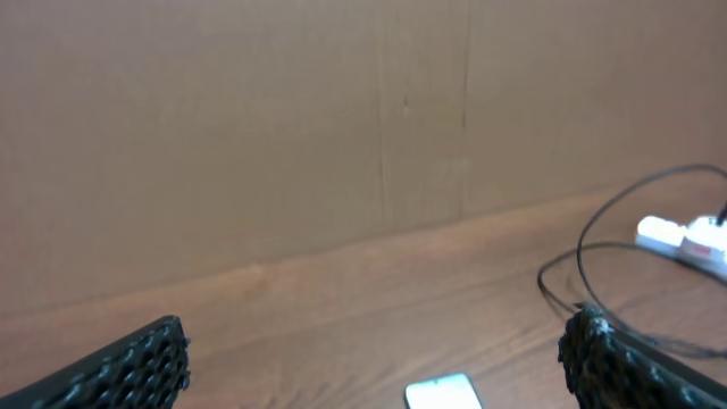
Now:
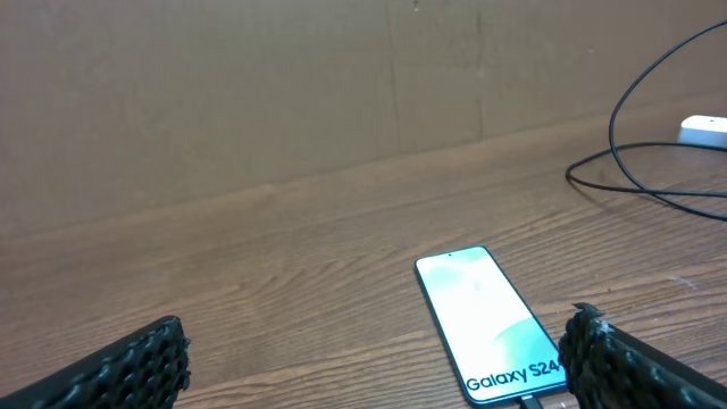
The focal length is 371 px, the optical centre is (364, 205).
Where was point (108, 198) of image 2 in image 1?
[93, 281]
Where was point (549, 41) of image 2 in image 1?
[526, 136]
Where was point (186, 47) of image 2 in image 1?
[179, 145]
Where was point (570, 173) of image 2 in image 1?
[541, 277]
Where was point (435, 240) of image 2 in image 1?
[421, 358]
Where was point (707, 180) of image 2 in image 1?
[656, 296]
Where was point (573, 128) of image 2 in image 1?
[544, 213]
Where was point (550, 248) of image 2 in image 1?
[523, 376]
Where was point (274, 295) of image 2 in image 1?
out of view
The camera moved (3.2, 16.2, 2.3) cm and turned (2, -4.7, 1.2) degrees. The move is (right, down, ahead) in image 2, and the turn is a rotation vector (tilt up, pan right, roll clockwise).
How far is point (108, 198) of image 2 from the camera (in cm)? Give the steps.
Match in image 1: (93, 281)
Lens distortion: small
With the camera's turn undone = (93, 281) rotated by (-2, 4.7, -1.2) degrees = (137, 295)
Disparity in y = 295 - 198 = 97 px
Pixels from centre = 295 - 205 = 90 px
Depth = (focal length × move down - pixels from centre × move ahead) / disparity = (371 × 16.2 - 90 × 2.3) / 97 = (6010.2 - 207) / 97 = 5803.2 / 97 = 59.8 cm
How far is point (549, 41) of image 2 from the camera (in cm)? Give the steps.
Match in image 1: (526, 136)
Lens distortion: small
With the camera's turn undone = (526, 136) rotated by (-2, 4.7, -1.2) degrees = (561, 143)
Disparity in y = 143 - 41 = 102 px
Pixels from centre = 143 - 205 = -62 px
Depth = (focal length × move down - pixels from centre × move ahead) / disparity = (371 × 16.2 - (-62) × 2.3) / 102 = (6010.2 - (-142.6)) / 102 = 6152.8 / 102 = 60.3 cm
